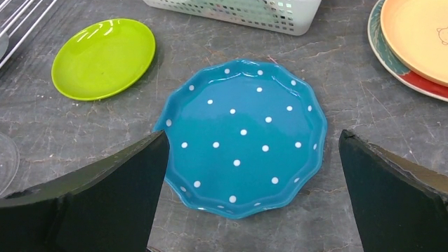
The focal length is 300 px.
What's the sideways correction so the jaws line up with the lime-green plate @ [103, 59]? Round it. Say it as you would aloud.
left twenty-two centimetres
tcp to the lime-green plate @ [103, 59] along the approach axis, how far
Round it. Say it as you would aloud.
twenty-five centimetres
need to line the fingers up with the blue dotted plate @ [241, 121], which way, left or right?
left
